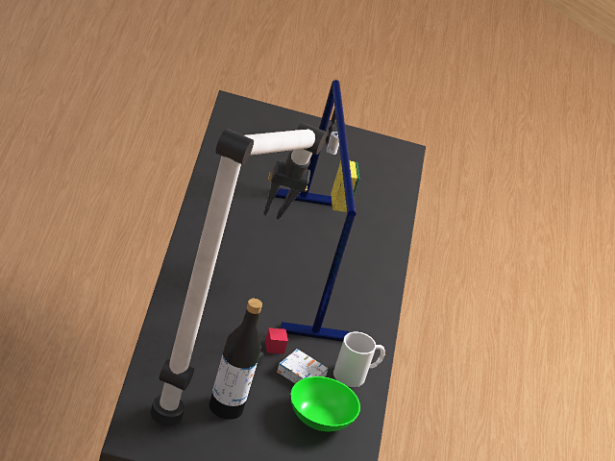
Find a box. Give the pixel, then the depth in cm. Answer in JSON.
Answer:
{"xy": [301, 367], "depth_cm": 438.0}

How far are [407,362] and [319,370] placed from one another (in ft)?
5.307

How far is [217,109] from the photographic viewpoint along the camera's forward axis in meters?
5.176

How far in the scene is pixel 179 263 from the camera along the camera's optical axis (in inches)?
181.85

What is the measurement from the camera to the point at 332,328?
4538 mm

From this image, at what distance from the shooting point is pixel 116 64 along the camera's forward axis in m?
6.913

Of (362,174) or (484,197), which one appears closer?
(362,174)

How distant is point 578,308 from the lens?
6.398 m

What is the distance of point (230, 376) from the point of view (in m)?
4.159

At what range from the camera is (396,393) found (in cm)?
585.1

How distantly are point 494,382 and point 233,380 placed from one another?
1.979 meters

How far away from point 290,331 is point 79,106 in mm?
2374

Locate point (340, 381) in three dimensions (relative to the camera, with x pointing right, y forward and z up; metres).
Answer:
(0.075, 4.409, -0.342)

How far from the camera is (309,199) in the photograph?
492.8 centimetres

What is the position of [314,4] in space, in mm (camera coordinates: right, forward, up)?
(28, 7572, 878)

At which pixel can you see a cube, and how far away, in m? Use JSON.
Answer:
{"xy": [276, 341], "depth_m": 4.418}

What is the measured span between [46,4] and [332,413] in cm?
322.5

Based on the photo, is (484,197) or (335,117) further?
(484,197)
